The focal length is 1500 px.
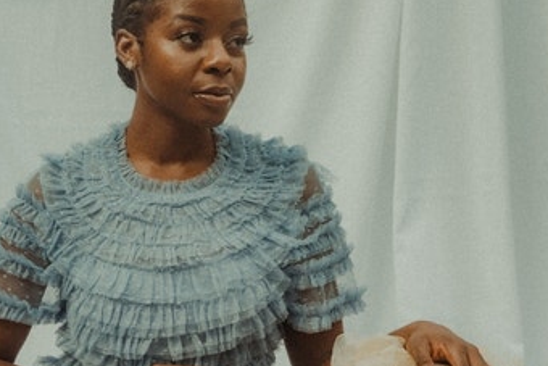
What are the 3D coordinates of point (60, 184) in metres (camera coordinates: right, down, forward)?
(-0.35, 0.00, 2.45)

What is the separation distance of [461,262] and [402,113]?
32 centimetres

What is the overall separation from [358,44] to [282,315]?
91cm

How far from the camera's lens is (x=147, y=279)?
7.67ft

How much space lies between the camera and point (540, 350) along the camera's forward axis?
124 inches

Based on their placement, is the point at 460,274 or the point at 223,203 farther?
the point at 460,274

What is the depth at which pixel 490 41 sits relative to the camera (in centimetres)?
302

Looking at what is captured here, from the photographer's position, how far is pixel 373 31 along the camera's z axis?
3113 millimetres

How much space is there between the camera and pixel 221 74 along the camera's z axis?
2338mm

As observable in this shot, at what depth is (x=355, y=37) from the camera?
10.3ft

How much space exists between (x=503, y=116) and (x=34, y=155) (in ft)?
3.12

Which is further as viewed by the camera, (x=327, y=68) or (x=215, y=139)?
(x=327, y=68)

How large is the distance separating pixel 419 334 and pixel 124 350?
47 centimetres

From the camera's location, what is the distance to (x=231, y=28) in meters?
2.36

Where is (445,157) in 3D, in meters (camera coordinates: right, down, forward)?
(0.35, -0.05, 3.07)

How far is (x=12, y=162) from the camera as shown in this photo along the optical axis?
309 cm

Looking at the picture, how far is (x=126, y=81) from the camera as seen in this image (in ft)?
8.10

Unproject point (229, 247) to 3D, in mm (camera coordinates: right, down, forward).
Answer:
(-70, 101, 2362)

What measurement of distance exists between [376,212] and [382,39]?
360mm

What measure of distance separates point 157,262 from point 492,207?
3.05 ft

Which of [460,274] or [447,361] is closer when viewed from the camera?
[447,361]
